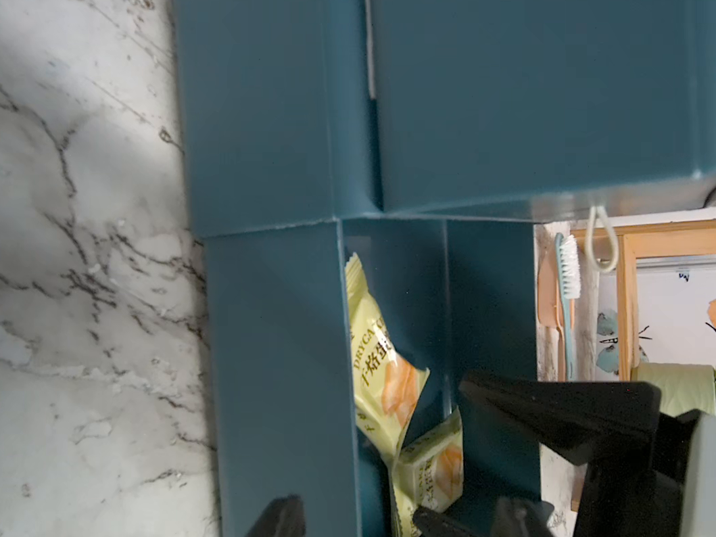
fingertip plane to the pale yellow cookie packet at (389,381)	98 mm
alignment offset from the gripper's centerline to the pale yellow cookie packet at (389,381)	4 mm to the left / 48 mm down
